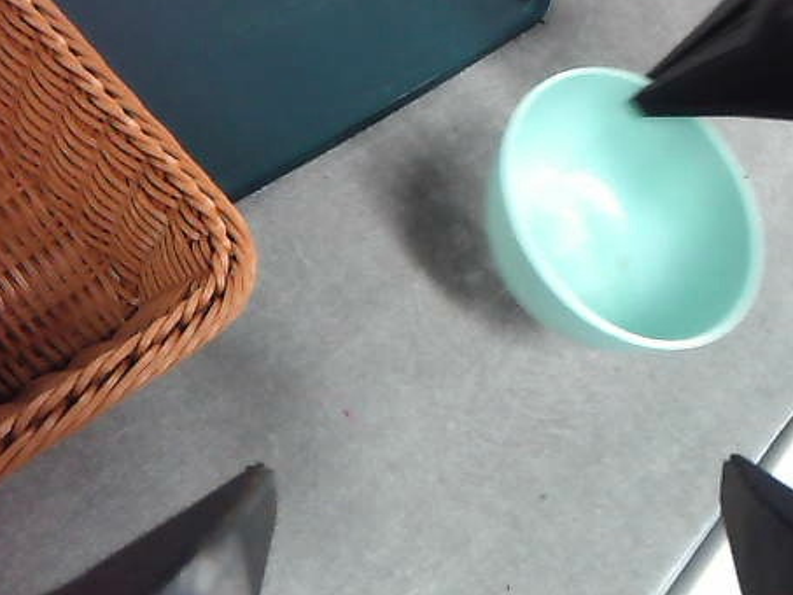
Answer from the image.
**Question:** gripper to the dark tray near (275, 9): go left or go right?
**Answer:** The answer is left.

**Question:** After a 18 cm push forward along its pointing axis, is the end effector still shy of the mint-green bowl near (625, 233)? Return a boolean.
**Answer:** True

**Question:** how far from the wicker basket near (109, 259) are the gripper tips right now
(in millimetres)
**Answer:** About 245 mm.

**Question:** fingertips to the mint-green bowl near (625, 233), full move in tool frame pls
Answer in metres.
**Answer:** The gripper should go 0.059 m to the right, 0.038 m down and 0.266 m forward.

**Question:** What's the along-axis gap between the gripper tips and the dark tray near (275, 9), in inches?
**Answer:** Around 12.4 in forward.

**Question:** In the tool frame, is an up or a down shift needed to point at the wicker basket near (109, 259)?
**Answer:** In the gripper frame, pointing straight at the wicker basket near (109, 259) requires the gripper to move down.

